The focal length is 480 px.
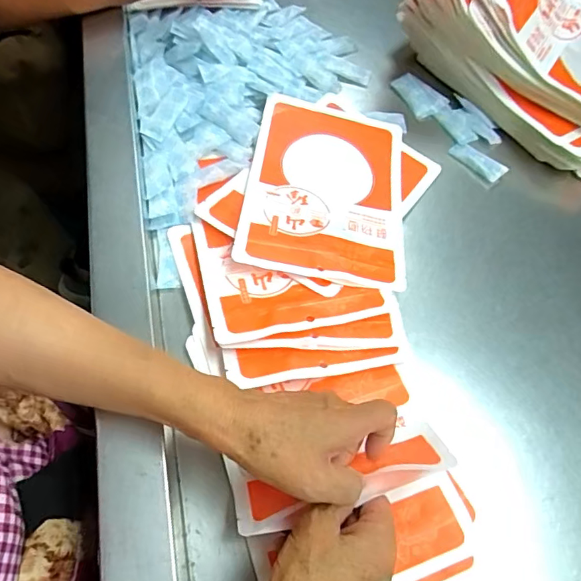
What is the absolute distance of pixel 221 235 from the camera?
1.550 ft

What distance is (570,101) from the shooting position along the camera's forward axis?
556mm

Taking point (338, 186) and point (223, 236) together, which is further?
point (338, 186)

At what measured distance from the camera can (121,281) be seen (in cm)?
38.7

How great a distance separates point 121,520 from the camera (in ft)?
1.014

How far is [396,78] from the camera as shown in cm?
62.9

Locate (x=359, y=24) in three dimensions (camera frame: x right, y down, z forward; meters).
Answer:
(0.100, -0.388, 0.700)

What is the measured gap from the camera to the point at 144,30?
59.3 centimetres

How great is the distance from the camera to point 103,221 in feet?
1.339

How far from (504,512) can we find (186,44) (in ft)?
1.912

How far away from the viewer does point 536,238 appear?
1.787ft

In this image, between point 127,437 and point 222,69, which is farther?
point 222,69

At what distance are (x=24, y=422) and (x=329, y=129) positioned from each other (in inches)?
17.02

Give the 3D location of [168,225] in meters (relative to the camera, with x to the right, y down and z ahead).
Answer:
(-0.123, -0.066, 0.484)

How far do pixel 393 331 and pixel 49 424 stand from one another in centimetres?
30.8

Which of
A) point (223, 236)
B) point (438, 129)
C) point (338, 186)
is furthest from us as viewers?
point (438, 129)

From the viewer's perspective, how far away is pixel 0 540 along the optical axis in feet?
0.814

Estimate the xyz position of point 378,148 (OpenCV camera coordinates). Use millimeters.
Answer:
(103, -166, 565)

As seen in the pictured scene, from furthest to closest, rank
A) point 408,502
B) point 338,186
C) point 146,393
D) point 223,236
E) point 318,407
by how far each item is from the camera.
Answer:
point 338,186
point 223,236
point 408,502
point 318,407
point 146,393

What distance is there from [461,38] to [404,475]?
0.500 metres

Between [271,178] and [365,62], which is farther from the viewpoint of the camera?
[365,62]

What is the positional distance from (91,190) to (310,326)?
0.227m

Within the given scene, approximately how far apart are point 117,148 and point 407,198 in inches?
12.15
